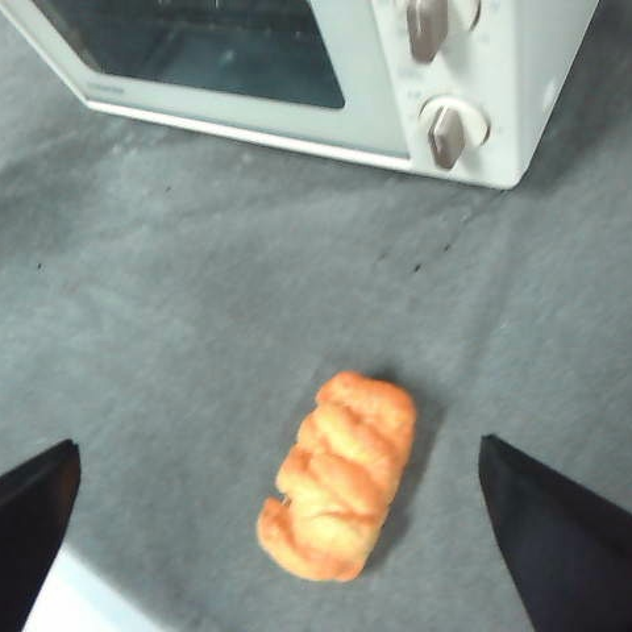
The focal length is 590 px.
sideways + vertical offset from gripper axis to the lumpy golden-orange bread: 1.2 in right and 4.3 in down in the gripper frame.
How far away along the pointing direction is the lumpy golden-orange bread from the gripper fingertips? About 5.7 in.
